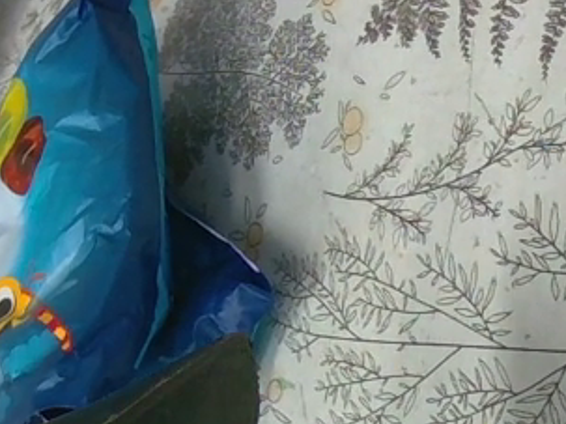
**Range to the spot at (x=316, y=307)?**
about 26.8 centimetres

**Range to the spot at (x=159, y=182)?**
about 28.4 centimetres

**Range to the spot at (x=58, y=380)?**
about 24.9 centimetres

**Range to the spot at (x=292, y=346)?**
about 27.6 centimetres

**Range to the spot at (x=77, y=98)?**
about 29.2 centimetres

